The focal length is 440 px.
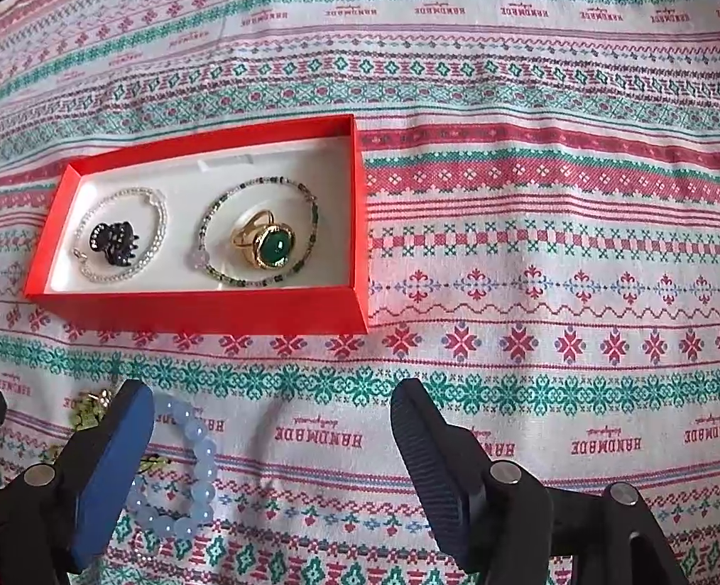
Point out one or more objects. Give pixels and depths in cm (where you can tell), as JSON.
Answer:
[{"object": "clear bead bracelet", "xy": [157, 221]}, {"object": "red box", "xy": [211, 309], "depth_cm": 19.2}, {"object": "green bead bracelet", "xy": [216, 215]}, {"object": "pale blue bead bracelet", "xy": [182, 477]}, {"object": "green stone", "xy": [270, 242], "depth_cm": 18.9}]

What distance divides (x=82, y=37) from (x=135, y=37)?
0.08 metres

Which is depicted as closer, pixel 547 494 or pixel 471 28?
pixel 547 494

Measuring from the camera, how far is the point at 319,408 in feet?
0.65

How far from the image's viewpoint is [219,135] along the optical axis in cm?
21.3

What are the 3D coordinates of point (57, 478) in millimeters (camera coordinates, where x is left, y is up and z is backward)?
(56, -37, -64)

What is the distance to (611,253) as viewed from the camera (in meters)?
0.21

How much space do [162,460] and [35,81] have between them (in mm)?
439

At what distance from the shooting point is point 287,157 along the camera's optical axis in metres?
0.22

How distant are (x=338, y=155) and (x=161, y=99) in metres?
0.17

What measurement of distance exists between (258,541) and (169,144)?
0.22 meters

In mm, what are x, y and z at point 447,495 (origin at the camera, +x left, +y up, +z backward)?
(-19, -40, -79)

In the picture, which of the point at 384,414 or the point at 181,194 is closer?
the point at 384,414

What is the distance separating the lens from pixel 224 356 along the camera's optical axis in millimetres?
219

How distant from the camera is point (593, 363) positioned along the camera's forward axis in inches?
7.76

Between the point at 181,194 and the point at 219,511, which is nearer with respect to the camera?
the point at 219,511

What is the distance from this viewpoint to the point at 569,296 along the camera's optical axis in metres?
0.21

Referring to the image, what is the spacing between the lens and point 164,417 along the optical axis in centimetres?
21.2
